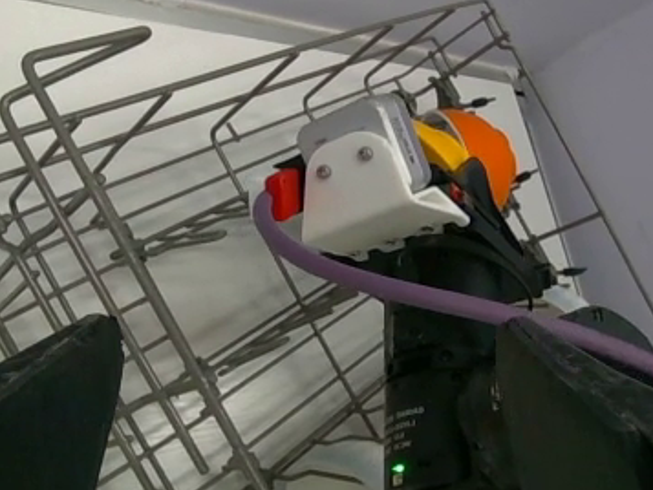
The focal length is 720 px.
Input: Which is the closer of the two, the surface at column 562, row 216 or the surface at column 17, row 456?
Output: the surface at column 17, row 456
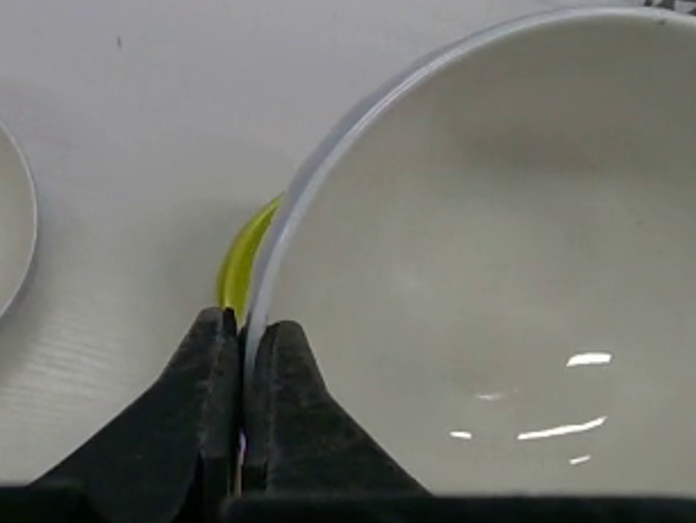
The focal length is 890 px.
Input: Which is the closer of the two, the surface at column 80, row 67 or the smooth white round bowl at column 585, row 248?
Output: the smooth white round bowl at column 585, row 248
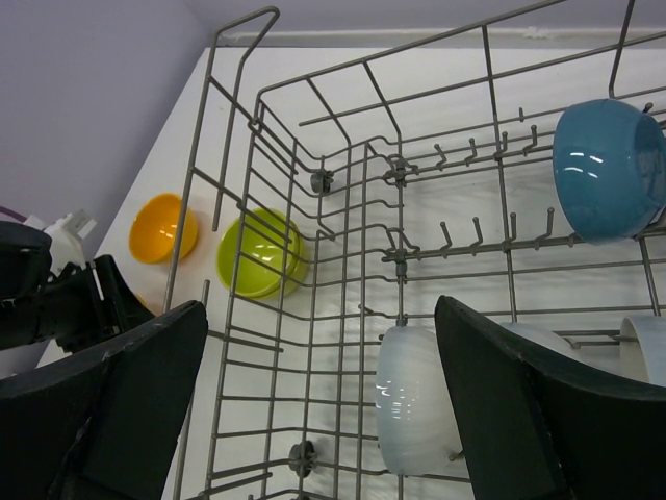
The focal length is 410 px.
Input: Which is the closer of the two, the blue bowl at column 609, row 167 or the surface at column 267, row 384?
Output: the blue bowl at column 609, row 167
